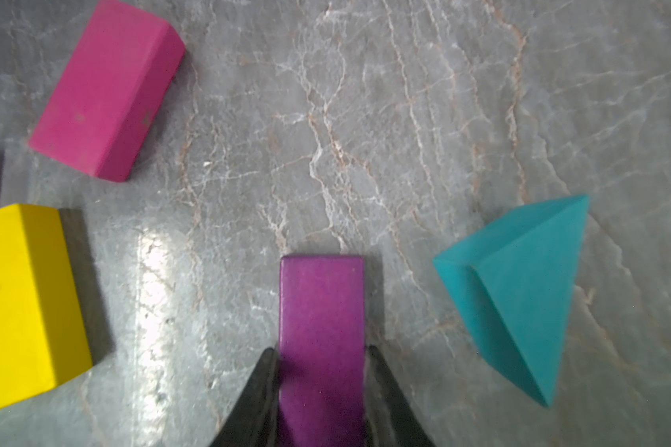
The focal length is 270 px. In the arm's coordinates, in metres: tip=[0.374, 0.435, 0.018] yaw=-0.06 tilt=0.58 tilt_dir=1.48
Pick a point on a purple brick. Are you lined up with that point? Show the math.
Purple brick: pixel (320, 301)
Spot straight below the gripper: (321, 360)
Offset right in the picture ≈ 0.000 m
Offset up in the picture ≈ 0.021 m
Picture right, in the arm's axes = (cos(yaw), sin(yaw)) = (cos(-0.06), sin(-0.06)) = (0.998, -0.060)
Picture up, in the arm's axes = (-sin(yaw), cos(yaw)) = (0.060, 0.998)
Move = offset right * picture right + offset up * picture up = 0.000 * (0.998, -0.060) + 0.021 * (0.060, 0.998) = (0.001, 0.021) m
Target = tip + move = (0.374, 0.435) + (0.001, 0.021) = (0.375, 0.456) m
Distance to move = sqrt(0.001^2 + 0.021^2) = 0.021 m
Lined up (within 0.02 m)? 0.021 >= 0.02, so no
